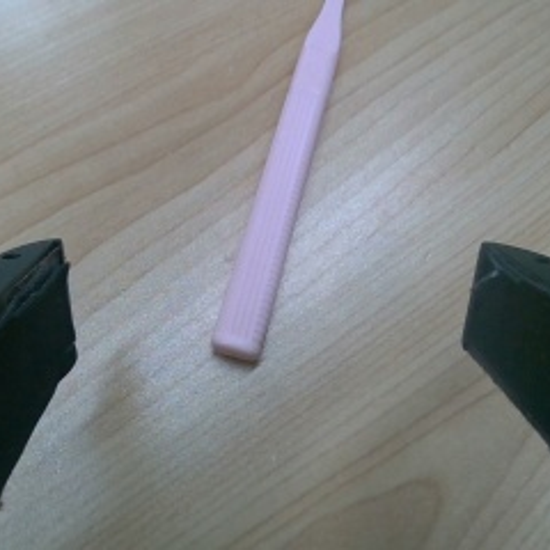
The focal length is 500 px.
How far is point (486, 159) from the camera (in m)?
0.155
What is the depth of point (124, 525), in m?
0.111
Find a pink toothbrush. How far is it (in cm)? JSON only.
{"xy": [244, 317], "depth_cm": 12.8}
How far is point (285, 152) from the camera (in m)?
0.149
